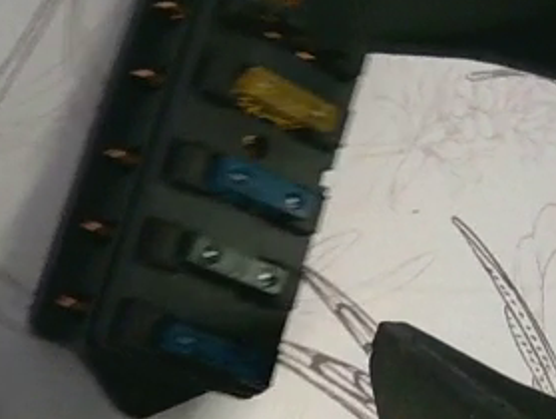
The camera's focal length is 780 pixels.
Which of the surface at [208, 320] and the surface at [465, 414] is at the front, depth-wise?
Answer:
the surface at [465, 414]
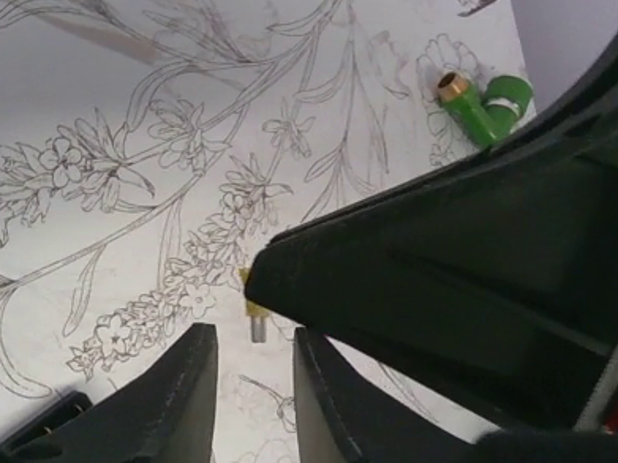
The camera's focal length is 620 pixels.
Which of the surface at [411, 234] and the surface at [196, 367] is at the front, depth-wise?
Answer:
the surface at [196, 367]
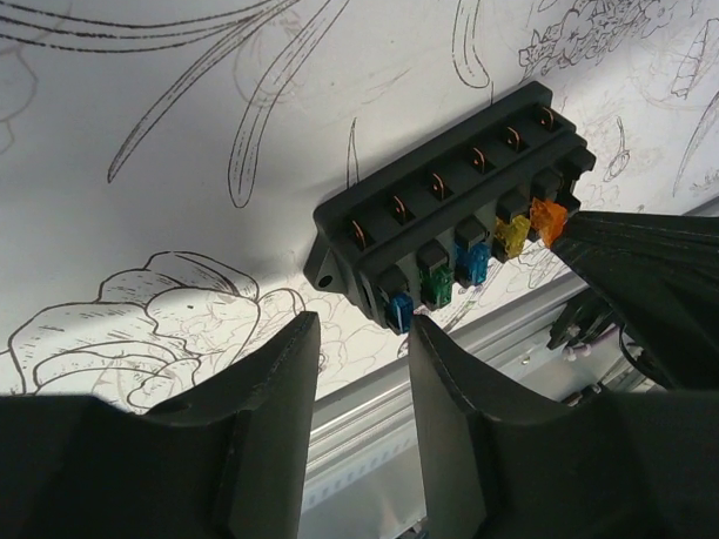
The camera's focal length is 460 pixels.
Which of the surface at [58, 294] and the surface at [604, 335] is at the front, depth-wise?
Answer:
the surface at [58, 294]
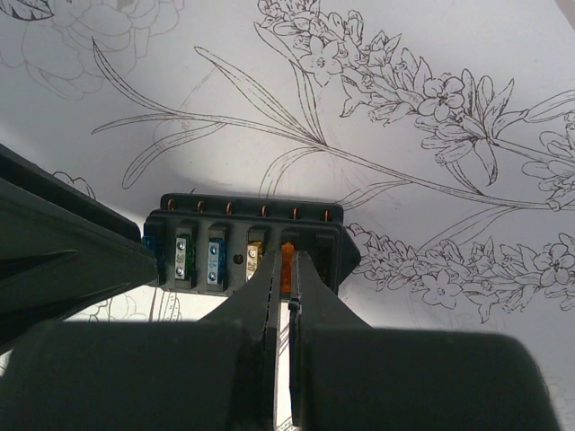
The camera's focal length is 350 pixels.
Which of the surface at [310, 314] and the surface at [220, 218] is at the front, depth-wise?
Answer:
the surface at [310, 314]
